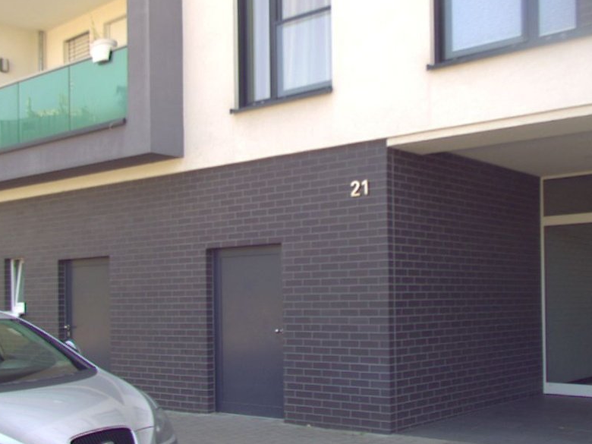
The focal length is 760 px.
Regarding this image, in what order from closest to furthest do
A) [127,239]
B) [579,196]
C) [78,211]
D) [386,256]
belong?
[386,256]
[127,239]
[78,211]
[579,196]

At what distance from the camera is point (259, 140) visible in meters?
8.88

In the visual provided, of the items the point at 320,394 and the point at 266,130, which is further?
the point at 266,130

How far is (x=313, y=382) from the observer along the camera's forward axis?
822 centimetres

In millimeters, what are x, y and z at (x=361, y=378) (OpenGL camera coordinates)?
(688, -1591, -7823)

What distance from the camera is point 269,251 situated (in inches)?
348

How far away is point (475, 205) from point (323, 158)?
2125 millimetres

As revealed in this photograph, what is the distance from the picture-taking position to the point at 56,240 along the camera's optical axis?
11.1 metres

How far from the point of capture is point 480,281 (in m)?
9.08

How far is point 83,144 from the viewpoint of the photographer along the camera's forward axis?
32.4 ft

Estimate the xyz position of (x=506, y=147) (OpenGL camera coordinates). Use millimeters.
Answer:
(2418, 822, -8838)

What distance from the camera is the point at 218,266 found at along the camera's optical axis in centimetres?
940

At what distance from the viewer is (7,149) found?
11.0 metres

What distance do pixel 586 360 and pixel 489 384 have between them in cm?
346

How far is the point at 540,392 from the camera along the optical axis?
1020 cm

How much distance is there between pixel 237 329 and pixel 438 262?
98.9 inches

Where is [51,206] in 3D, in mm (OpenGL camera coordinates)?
(-3618, 218, -11238)

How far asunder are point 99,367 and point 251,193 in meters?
3.91

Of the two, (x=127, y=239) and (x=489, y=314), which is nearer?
(x=489, y=314)

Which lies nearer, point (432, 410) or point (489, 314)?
point (432, 410)

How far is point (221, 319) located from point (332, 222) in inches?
80.5

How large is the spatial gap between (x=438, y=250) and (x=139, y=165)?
411 centimetres

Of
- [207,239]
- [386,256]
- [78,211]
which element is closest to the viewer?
[386,256]
